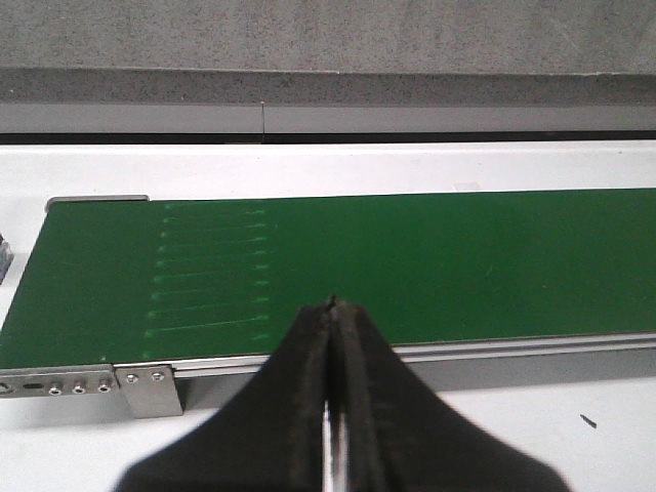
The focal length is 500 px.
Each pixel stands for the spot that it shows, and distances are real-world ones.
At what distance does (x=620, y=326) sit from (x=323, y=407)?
0.345m

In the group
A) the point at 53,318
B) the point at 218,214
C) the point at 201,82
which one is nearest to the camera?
the point at 53,318

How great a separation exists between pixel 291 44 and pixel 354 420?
0.539 m

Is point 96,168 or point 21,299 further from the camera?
point 96,168

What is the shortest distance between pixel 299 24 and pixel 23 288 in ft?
1.360

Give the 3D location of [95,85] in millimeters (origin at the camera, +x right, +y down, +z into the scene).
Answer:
(-237, -140, 514)

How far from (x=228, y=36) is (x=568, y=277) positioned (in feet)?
1.394

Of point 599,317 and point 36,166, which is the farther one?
point 36,166

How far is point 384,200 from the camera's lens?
43.4 cm

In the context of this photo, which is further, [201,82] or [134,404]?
[201,82]

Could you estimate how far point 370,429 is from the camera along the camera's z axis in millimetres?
71

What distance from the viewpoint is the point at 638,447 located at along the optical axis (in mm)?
368

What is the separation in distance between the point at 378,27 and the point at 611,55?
10.87 inches

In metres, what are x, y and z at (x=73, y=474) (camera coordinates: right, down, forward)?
(-0.167, 0.164, 0.330)

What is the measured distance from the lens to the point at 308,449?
6.7 cm

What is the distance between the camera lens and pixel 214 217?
407mm

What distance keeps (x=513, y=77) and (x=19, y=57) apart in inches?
20.15

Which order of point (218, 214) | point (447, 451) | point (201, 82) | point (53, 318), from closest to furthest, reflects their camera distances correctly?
point (447, 451), point (53, 318), point (218, 214), point (201, 82)

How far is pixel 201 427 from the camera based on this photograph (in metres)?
0.070

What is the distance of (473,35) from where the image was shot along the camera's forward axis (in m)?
0.610

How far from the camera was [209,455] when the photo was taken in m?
0.063

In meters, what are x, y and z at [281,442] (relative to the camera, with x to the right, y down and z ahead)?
(-0.006, 0.029, 0.066)

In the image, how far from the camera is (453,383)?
1.296 ft
